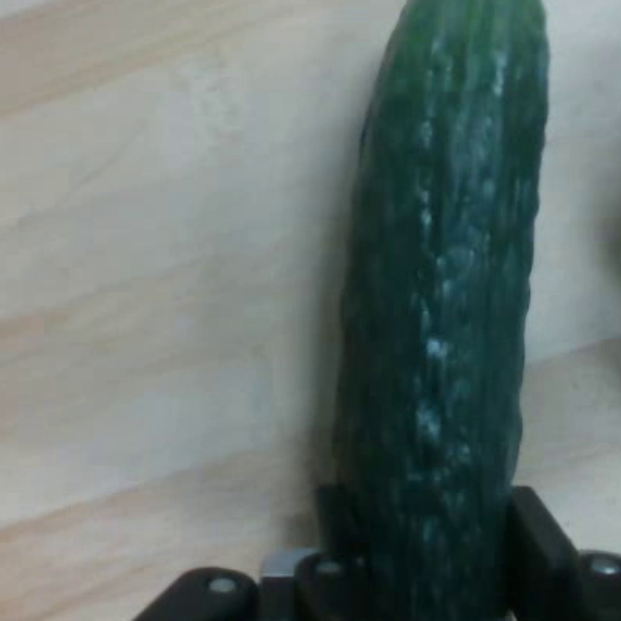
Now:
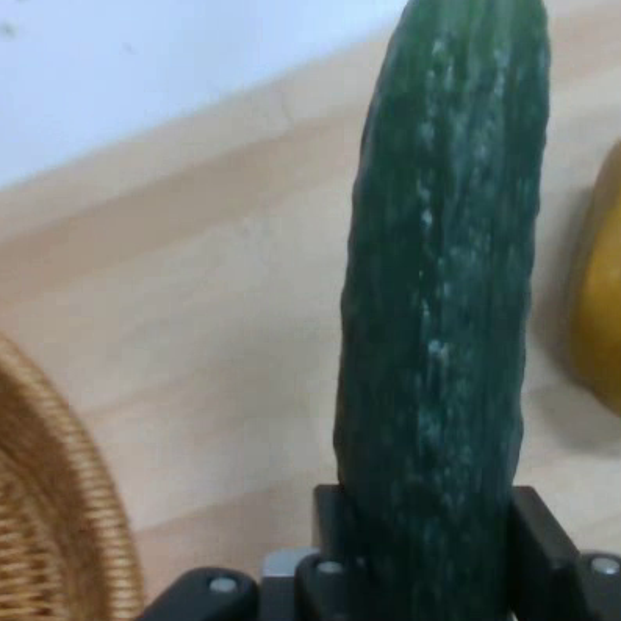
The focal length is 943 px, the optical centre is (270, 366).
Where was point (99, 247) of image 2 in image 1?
out of view
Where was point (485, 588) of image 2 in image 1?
moved
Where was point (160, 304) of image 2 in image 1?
[51, 186]
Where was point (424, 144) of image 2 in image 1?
moved
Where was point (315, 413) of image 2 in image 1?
[278, 362]
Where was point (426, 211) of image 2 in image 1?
moved
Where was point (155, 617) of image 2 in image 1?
on the gripper
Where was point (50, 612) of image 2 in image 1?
out of view
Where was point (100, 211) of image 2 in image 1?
out of view
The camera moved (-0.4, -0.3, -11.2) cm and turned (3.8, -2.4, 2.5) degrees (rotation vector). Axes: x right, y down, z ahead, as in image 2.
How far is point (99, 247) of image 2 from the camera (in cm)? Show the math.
In image 1: out of view, so can't triangulate
Estimated depth ~ 35.1 cm
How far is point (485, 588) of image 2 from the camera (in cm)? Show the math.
In image 1: it moved, so can't triangulate
Estimated depth ~ 16.2 cm
